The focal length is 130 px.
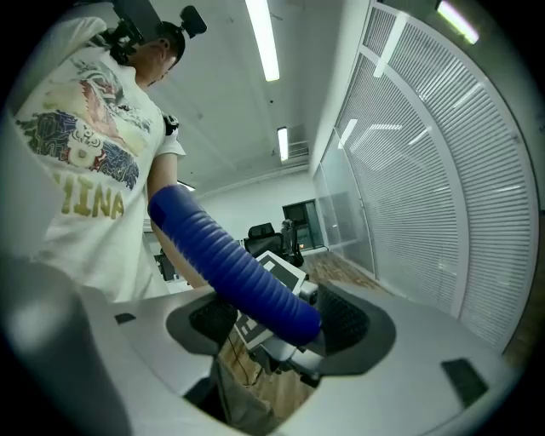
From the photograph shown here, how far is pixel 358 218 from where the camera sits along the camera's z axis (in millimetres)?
1920

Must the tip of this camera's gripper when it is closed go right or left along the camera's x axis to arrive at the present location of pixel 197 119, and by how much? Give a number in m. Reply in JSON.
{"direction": "left", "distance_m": 1.753}

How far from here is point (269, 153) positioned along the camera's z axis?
425.6 centimetres

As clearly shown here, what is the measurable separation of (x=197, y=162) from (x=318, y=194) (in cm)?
409.8

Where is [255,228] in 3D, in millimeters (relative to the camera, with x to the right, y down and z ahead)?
(-265, 159, 1817)

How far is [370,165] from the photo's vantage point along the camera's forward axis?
50.52 inches

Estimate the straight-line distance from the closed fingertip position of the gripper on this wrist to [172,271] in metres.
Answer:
1.622

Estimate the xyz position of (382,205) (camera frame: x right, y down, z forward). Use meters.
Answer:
(1.278, -0.141, 1.254)

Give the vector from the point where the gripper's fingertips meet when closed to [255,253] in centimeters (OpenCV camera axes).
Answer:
(-25.9, 43.7, 160.6)

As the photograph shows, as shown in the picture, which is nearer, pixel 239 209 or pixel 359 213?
pixel 359 213

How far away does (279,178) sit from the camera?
475.6 cm

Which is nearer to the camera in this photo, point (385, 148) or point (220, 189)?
point (385, 148)

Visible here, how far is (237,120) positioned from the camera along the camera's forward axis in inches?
105.23

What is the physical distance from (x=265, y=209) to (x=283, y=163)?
1831 millimetres

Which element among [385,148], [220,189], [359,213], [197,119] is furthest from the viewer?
[220,189]

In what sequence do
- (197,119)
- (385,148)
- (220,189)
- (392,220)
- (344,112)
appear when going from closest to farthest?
(385,148) < (392,220) < (344,112) < (197,119) < (220,189)

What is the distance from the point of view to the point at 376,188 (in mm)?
1296

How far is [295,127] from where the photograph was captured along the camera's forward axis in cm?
336.6

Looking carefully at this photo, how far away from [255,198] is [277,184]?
3.305ft

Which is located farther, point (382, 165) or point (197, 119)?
point (197, 119)

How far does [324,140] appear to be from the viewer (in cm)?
235.1

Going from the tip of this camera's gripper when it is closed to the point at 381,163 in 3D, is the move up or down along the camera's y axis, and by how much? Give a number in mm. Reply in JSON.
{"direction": "up", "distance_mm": 638}

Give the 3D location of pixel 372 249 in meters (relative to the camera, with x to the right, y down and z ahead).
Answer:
(1.453, 0.468, 1.611)

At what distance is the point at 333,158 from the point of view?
2.283 meters

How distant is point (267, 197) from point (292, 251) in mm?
2577

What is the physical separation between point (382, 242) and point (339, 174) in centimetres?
144.4

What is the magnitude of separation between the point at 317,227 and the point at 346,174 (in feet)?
10.145
